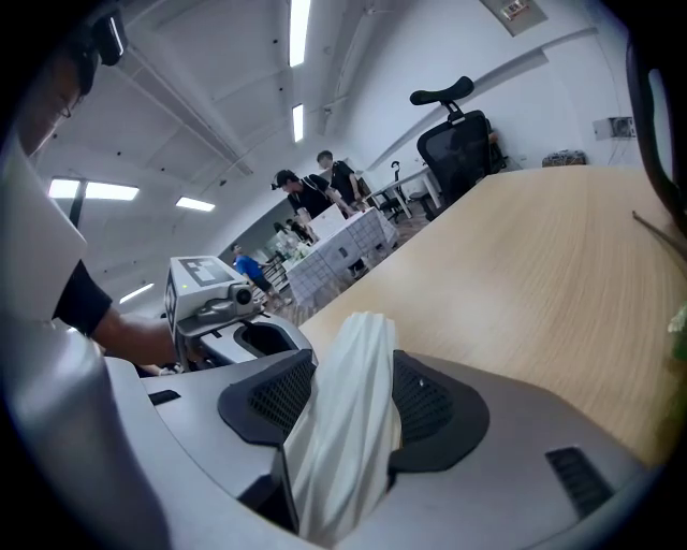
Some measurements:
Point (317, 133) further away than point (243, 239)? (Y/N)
N

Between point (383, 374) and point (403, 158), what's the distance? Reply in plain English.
Best guess: 404 cm.

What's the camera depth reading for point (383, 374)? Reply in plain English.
Looks like 10 cm.

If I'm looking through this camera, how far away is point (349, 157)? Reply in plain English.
I'd estimate 428 cm.

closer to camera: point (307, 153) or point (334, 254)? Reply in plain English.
The nearer one is point (334, 254).

